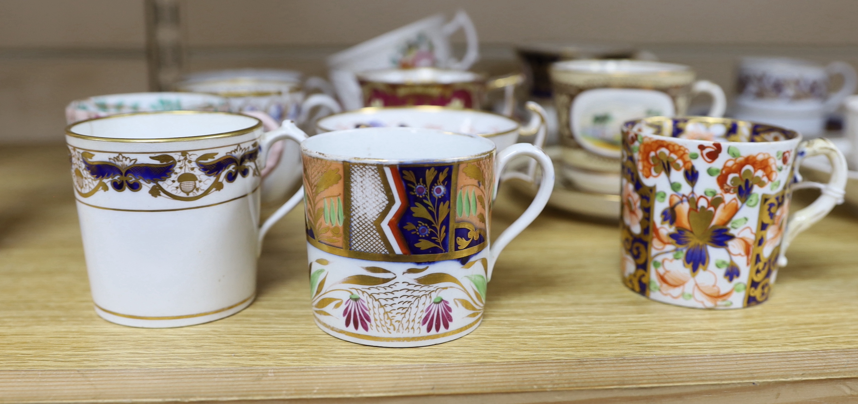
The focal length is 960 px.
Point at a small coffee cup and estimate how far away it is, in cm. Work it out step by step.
Position in the image: (406, 231)
Edge pixels: (336, 336), (468, 135)
Size in the image = √((468 - 336)² + (336 - 135)²) = 240 px
Physical size ≈ 7.5 cm
Depth = focal length × physical size / size in the image = 960 × 7.5 / 240 = 30.0 cm
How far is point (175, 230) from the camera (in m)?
0.31
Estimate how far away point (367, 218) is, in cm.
29.4
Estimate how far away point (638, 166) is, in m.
0.34
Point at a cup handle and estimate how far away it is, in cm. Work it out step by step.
Position in the image: (534, 203)
Edge pixels: (490, 279), (536, 147)
Size in the image = √((536 - 490)² + (279 - 147)²) = 140 px
Physical size ≈ 4.7 cm
Depth = focal length × physical size / size in the image = 960 × 4.7 / 140 = 32.2 cm
